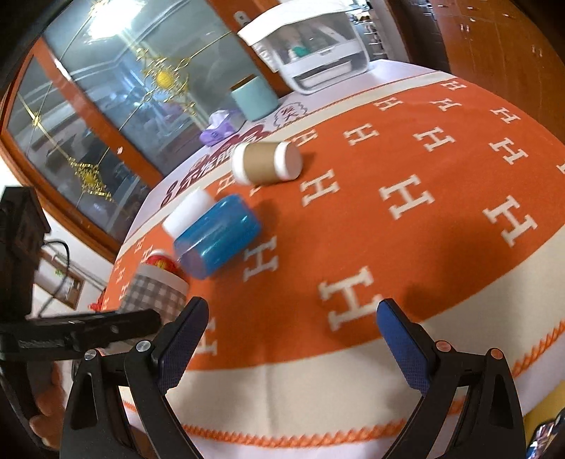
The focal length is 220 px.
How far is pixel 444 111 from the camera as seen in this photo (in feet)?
0.770

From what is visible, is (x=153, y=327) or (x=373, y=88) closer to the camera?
(x=153, y=327)

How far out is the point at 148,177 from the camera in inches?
31.68

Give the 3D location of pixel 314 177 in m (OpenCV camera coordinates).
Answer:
(0.031, -0.088, 0.283)

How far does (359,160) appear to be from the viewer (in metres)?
0.261

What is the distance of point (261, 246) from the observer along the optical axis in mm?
259

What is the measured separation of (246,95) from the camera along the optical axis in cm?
51.6

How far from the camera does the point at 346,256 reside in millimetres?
197

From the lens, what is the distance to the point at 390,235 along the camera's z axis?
0.610 ft

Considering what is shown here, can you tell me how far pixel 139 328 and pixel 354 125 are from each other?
0.386 m

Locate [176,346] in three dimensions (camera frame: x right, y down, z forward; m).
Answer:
(-0.049, 0.044, 0.074)

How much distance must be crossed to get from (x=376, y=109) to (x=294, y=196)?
0.235m

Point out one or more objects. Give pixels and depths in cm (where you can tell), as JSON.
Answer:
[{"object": "white appliance", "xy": [311, 53]}, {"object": "purple tissue pack", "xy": [217, 129], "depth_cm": 60.3}, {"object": "teal canister", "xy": [254, 97], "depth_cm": 52.3}, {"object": "orange H-patterned cloth", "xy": [424, 219], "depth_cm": 17.5}]

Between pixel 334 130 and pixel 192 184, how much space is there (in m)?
0.391

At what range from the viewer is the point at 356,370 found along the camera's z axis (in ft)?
0.451

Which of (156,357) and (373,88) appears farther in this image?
(373,88)

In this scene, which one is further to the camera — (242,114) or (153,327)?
(242,114)

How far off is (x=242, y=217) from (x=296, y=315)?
120 millimetres
